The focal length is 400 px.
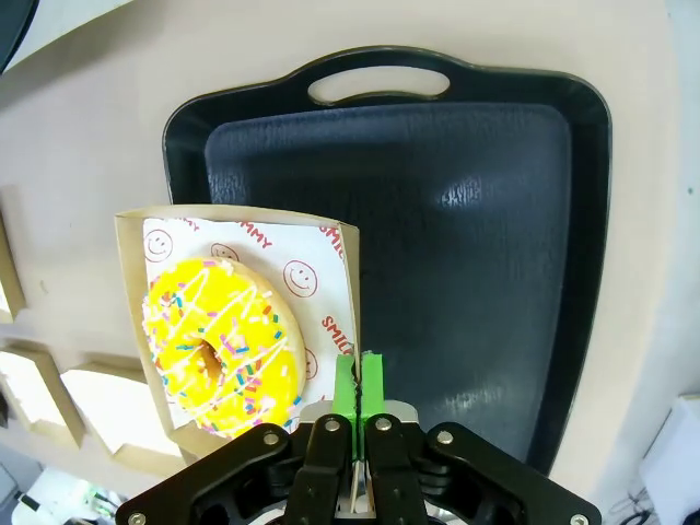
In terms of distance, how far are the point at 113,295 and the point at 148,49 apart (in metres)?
0.22

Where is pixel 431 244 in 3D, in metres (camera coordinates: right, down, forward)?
(0.054, -0.018, 0.263)

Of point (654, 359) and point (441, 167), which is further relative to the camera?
point (654, 359)

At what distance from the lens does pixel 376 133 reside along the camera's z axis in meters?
0.24

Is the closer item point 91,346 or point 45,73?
point 45,73

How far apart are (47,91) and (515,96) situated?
383 millimetres

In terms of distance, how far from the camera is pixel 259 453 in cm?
9.0

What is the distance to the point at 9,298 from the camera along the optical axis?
1.071ft

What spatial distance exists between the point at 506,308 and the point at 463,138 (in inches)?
4.92

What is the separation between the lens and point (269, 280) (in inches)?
6.40

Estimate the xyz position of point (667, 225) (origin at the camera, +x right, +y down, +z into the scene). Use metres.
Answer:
(0.243, -0.035, 0.234)

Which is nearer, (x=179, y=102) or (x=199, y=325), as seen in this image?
(x=199, y=325)

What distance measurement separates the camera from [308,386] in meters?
0.17

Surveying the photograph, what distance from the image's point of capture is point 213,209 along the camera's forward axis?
6.37 inches

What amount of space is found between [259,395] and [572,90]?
24.0cm

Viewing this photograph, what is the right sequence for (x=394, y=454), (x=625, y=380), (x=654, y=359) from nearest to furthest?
1. (x=394, y=454)
2. (x=625, y=380)
3. (x=654, y=359)

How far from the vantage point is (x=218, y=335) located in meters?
0.16

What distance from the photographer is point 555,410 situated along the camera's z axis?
288 millimetres

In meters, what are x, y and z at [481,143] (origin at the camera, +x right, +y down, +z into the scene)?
(0.083, -0.081, 0.234)

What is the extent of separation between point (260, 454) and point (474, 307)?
0.22m

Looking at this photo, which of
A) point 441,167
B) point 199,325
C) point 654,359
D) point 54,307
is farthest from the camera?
point 654,359

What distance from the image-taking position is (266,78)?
239mm

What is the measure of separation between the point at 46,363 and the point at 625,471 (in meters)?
2.12
